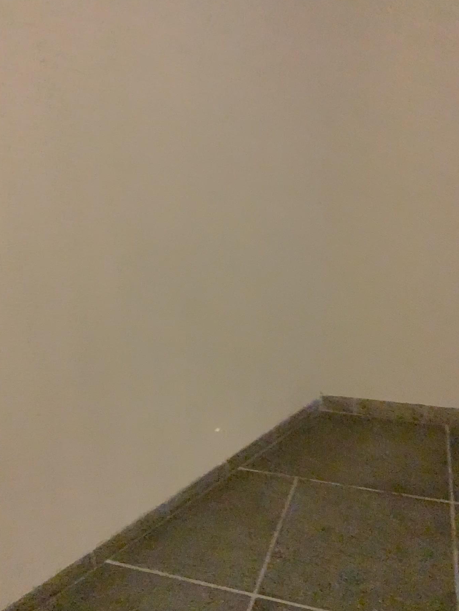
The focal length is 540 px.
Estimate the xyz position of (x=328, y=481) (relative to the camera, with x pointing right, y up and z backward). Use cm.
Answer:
(37, -66, -201)

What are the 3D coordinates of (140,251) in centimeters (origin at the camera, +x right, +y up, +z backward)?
(-27, 16, -162)

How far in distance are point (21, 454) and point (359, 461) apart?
1293mm

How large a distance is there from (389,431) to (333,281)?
2.27 feet

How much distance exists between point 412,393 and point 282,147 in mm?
1245

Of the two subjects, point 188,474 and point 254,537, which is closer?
point 254,537

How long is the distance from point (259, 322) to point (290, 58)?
1.01m

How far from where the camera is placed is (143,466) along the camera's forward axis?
1.78 meters

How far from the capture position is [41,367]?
1433 millimetres

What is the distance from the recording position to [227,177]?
1.85 metres

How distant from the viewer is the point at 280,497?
6.37 feet

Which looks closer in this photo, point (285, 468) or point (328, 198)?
point (285, 468)

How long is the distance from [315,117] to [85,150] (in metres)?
1.10

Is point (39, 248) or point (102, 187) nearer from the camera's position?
point (39, 248)

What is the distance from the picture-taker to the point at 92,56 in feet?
4.55

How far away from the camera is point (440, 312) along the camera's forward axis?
229 centimetres

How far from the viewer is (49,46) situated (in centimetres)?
130

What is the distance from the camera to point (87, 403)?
156cm

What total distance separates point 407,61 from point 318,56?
337 millimetres

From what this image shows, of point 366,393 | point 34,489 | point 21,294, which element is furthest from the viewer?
point 366,393

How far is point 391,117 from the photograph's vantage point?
212cm

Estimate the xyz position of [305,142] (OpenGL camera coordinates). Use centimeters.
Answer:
(31, 66, -219)

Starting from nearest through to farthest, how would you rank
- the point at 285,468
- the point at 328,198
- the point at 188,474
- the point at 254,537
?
the point at 254,537 < the point at 188,474 < the point at 285,468 < the point at 328,198
